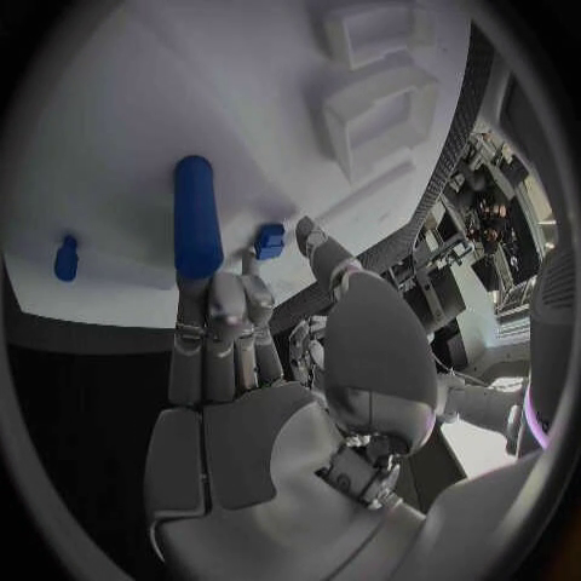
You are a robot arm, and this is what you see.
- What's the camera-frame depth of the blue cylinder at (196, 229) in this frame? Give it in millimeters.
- Approximately 42 mm
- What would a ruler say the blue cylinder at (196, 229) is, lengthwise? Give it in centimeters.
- Approximately 3.9 cm
